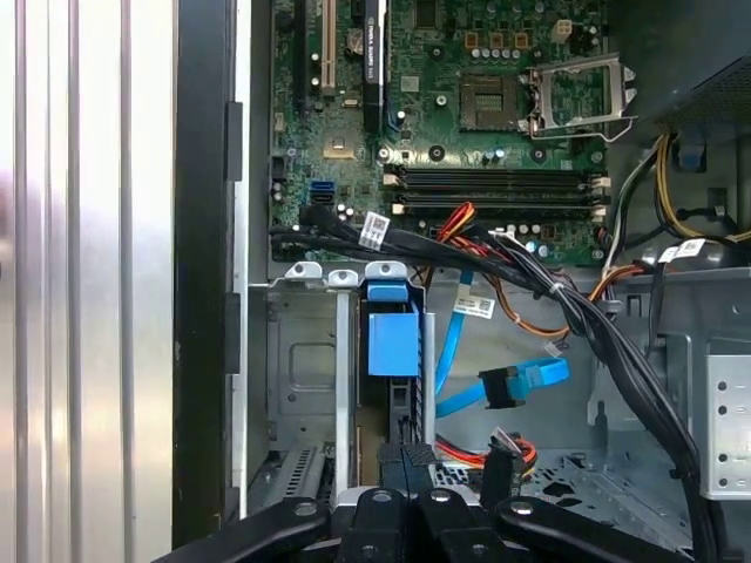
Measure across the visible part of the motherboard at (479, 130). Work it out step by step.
True size ≈ 23.3 cm
Opposite edges: (272, 125), (596, 133)
Size in pixels = √((596 − 272)² + (133 − 125)²) = 324 px
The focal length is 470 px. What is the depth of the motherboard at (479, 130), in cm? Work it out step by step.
Distance = focal length × true size / size in pixels = 470 × 23.3 / 324 = 33.8 cm
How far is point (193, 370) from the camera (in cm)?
17.7
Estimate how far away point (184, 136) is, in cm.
17.9
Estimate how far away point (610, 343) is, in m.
0.251
